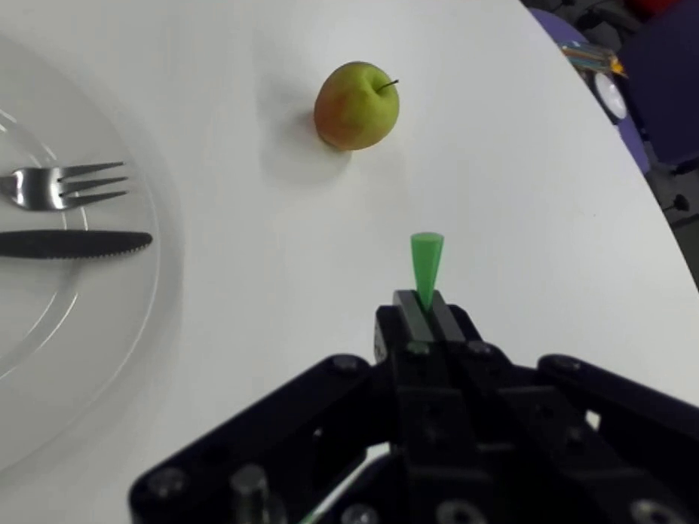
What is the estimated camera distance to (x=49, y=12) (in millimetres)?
335

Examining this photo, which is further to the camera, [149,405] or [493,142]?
[493,142]

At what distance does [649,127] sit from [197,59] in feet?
5.013

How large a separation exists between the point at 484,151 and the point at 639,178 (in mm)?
406

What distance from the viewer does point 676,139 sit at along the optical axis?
1496 mm

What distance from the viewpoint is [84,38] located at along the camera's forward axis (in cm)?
34.4

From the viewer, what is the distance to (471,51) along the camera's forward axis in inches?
26.59

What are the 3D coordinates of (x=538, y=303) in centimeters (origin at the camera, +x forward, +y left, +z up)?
(56.2, -19.9, -4.4)

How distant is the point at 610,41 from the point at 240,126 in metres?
3.894

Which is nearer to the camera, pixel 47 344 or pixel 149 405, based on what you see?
pixel 47 344

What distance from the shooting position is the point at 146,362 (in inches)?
11.62

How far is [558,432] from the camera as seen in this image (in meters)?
0.093

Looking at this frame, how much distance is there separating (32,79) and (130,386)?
0.186m

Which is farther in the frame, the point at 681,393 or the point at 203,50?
the point at 681,393

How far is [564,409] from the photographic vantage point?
3.93 inches

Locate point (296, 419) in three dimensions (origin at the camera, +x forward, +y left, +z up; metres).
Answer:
(0.099, 0.010, -0.030)

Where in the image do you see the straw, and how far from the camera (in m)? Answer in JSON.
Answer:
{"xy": [426, 258], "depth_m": 0.157}

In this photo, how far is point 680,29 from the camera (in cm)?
147.5
